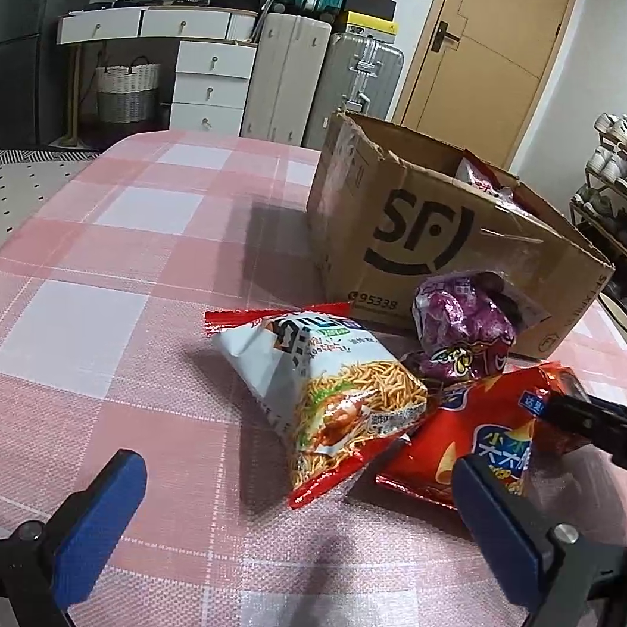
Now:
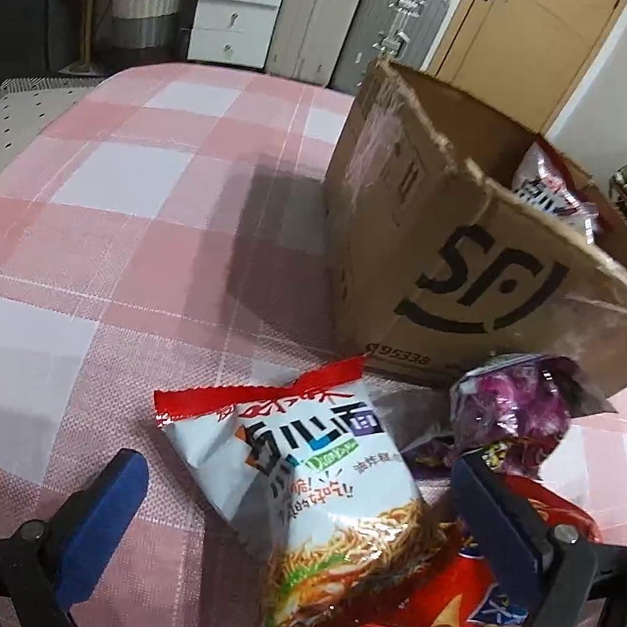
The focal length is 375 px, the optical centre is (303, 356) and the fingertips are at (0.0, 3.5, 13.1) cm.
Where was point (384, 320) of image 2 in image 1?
[357, 272]
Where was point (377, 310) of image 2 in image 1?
[352, 267]
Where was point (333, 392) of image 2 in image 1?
[328, 313]
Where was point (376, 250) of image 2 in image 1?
[346, 224]
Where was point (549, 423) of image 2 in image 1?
[494, 327]
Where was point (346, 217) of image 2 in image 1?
[325, 221]
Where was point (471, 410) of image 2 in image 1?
[431, 324]
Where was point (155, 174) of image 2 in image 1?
[175, 207]
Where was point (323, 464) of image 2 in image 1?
[328, 334]
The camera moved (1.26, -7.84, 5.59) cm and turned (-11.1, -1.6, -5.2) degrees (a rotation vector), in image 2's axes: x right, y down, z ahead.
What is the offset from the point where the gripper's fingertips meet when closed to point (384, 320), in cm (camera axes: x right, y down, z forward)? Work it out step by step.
Same point in image 1: (357, 272)
Lens distortion: small
Corrected for the turn = (357, 272) rotated by (11.1, 1.6, 5.2) degrees = (383, 197)
Disparity in y = 197 − 320 = -123 px
Pixels from centre = 197 − 356 = -159 px
Depth = (focal length × move down − pixels from centre × move ahead) ÷ disparity = (375 × (-7.84) − (-159) × 5.59) ÷ (-123) = (-2940 − (-888.81)) ÷ (-123) = -2051.19 ÷ (-123) = 16.7 cm
Right of the camera = (x − centre x) × depth ÷ focal length = (384 − 303) × 16.7 ÷ 375 = 3.6 cm
Down from the camera = (y − centre y) × depth ÷ focal length = (320 − 356) × 16.7 ÷ 375 = -1.6 cm
From the fingertips = (right, down, depth) − fingertips = (3.6, -1.6, 16.7) − (0.0, 3.5, 13.1) = (3.6, -5.1, 3.6) cm
If I closed now, would that point be between the fingertips? no
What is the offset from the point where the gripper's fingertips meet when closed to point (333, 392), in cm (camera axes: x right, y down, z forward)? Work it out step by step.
Same point in image 1: (328, 313)
Lens distortion: small
Corrected for the turn = (328, 313) rotated by (11.1, 1.6, 5.2) degrees = (347, 240)
Disparity in y = 240 − 392 = -152 px
Pixels from centre = 240 − 356 = -116 px
Depth = (focal length × move down − pixels from centre × move ahead) ÷ disparity = (375 × (-7.84) − (-116) × 5.59) ÷ (-152) = (-2940 − (-648.44)) ÷ (-152) = -2291.56 ÷ (-152) = 15.1 cm
Right of the camera = (x − centre x) × depth ÷ focal length = (333 − 303) × 15.1 ÷ 375 = 1.2 cm
Down from the camera = (y − centre y) × depth ÷ focal length = (392 − 356) × 15.1 ÷ 375 = 1.4 cm
From the fingertips = (right, down, depth) − fingertips = (1.2, 1.4, 15.1) − (0.0, 3.5, 13.1) = (1.2, -2.1, 2.0) cm
If I closed now, would that point be between the fingertips? no
